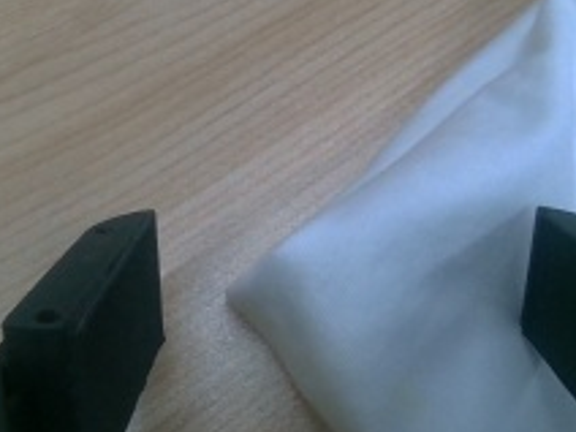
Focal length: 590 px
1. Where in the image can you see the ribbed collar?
I can't see the ribbed collar here.
